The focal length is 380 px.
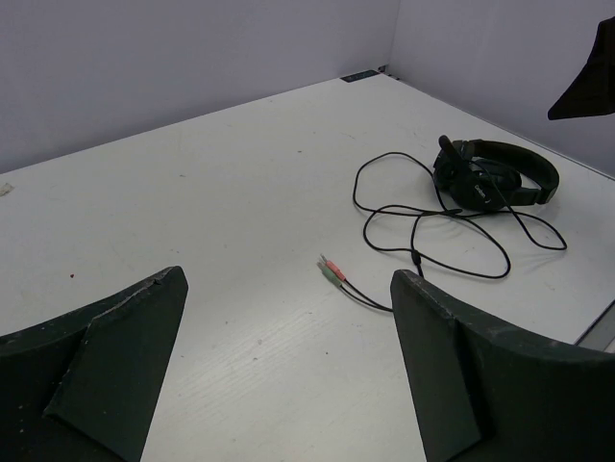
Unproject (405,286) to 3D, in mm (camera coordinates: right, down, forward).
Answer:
(36, 18, 129)

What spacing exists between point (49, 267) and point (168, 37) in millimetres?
429

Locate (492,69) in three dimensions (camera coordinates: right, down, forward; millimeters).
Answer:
(406, -348, 789)

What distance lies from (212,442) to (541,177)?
608 mm

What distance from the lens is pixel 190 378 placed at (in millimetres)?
373

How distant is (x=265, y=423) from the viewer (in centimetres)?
34.5

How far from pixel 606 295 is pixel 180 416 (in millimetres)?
512

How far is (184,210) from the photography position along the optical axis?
0.553 m

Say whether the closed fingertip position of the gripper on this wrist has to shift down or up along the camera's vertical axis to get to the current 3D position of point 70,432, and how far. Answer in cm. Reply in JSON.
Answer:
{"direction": "down", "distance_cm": 2.5}

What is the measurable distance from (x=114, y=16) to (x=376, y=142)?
478mm

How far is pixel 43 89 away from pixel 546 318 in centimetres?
77.4

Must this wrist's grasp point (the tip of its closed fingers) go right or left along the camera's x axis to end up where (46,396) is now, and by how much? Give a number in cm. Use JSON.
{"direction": "left", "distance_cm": 4.3}

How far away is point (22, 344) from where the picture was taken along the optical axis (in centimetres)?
7.4

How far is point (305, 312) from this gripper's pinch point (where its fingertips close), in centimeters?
29.2

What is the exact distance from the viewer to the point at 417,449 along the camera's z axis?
332 mm

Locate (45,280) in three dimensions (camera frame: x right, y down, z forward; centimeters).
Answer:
(-31.0, 5.6, 45.5)

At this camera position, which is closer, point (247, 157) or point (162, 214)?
point (162, 214)

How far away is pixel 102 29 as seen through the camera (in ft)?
1.909

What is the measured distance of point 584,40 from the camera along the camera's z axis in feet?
2.130

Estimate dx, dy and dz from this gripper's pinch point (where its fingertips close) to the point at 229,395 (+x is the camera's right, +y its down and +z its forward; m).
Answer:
(-0.063, 0.138, 0.214)

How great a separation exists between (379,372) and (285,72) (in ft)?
2.217

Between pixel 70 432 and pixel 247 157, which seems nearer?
pixel 70 432

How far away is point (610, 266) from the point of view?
0.494 metres

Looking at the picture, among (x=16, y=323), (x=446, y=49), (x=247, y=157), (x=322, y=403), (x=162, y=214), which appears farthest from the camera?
(x=446, y=49)

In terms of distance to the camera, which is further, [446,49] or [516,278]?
[446,49]

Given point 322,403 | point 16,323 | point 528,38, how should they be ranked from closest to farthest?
point 322,403
point 16,323
point 528,38

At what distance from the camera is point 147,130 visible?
2.357 feet
